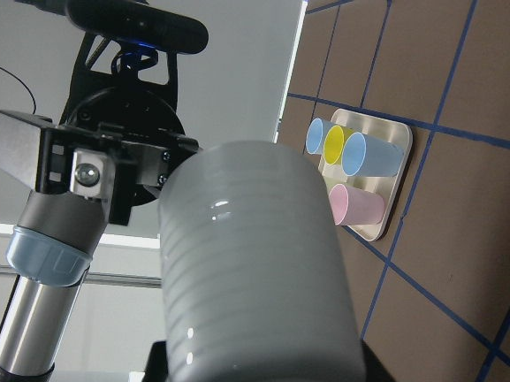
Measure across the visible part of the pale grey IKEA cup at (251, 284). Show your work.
Actual span ≈ 6.0 cm
Edges: (162, 291), (345, 277)
Apparent span = √((345 - 162)² + (291 - 277)²) = 184 px
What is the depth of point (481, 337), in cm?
52.4
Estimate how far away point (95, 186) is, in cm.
16.3
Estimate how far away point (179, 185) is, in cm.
15.1
